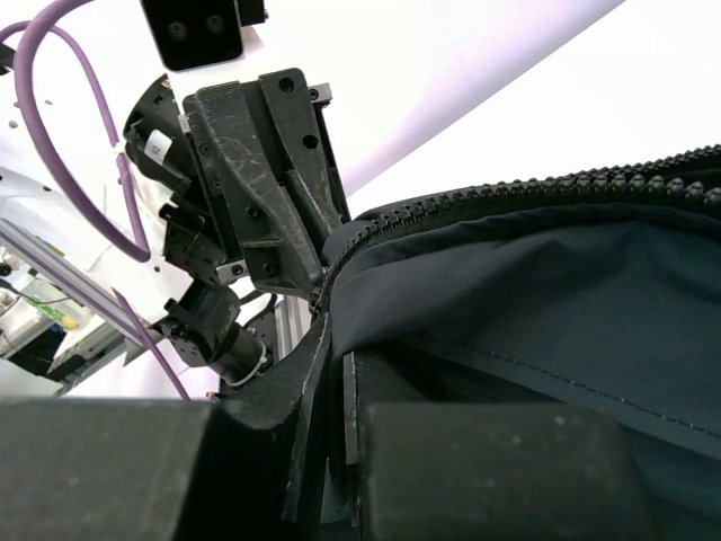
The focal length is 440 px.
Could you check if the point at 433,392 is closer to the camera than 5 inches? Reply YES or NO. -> YES
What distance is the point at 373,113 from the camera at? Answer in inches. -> 29.2 inches
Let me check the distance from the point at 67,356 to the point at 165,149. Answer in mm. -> 926 millimetres
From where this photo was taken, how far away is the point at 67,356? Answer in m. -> 0.994 metres
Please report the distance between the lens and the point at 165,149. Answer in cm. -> 29.0 centimetres
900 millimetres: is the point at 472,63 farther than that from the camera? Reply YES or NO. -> NO
